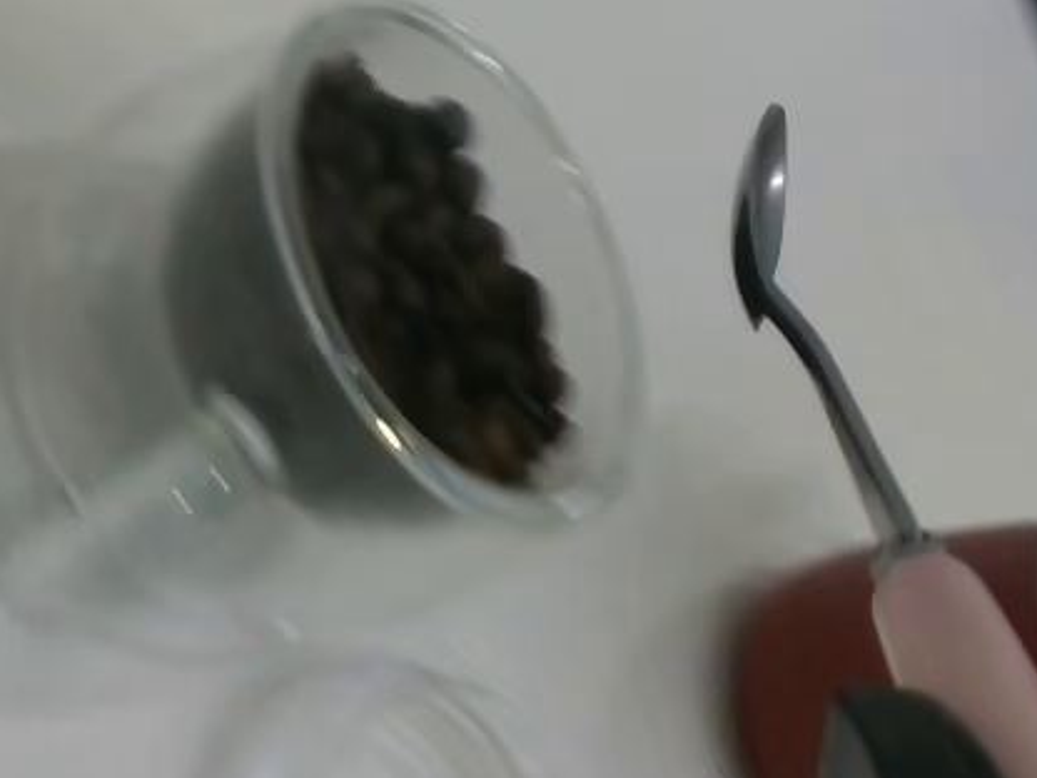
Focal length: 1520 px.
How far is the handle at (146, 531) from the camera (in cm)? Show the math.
Real size ≈ 2.3 cm
Edges: (110, 481), (180, 578)
Size in pixels = √((180 - 110)² + (578 - 481)²) = 120 px
Depth = focal length × real size / size in pixels = 1520 × 2.3 / 120 = 29.1 cm
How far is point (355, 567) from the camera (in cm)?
31.6
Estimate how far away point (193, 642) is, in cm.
27.9
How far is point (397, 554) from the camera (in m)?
0.327
